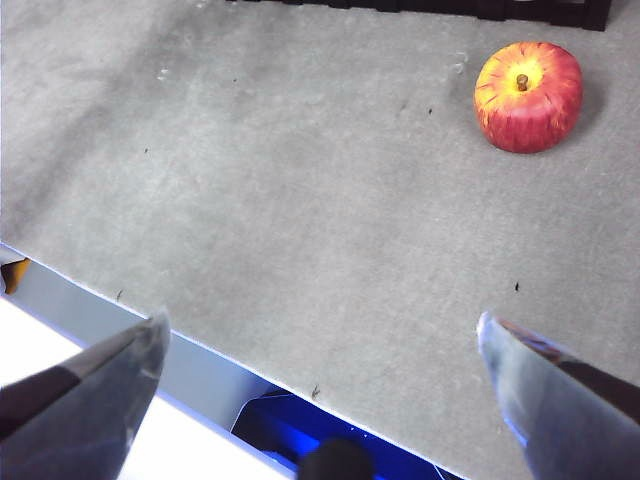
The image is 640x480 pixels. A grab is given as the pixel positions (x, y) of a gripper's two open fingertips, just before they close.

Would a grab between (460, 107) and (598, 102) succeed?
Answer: Yes

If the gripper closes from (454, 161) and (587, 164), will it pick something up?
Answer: No

